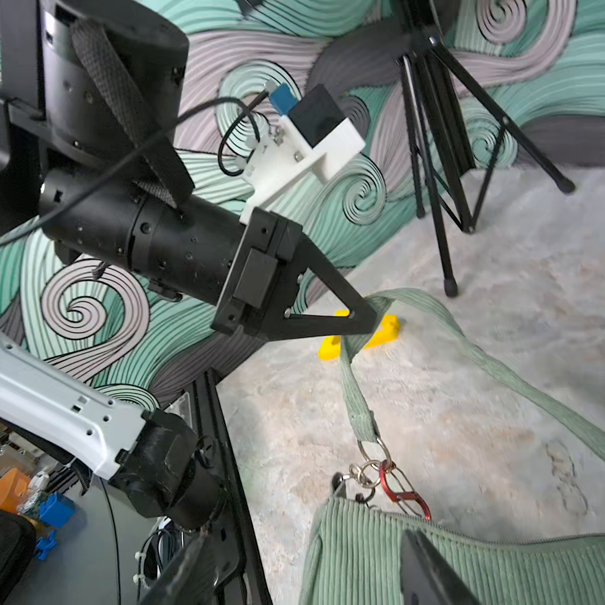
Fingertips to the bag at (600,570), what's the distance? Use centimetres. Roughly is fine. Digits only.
21
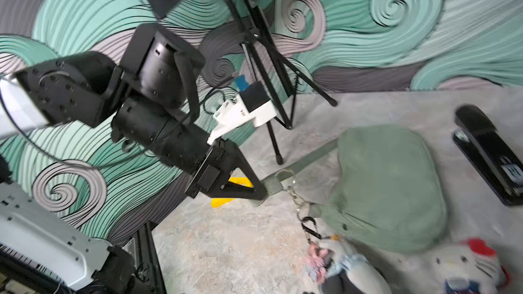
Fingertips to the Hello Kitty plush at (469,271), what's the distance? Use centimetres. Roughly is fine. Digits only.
25
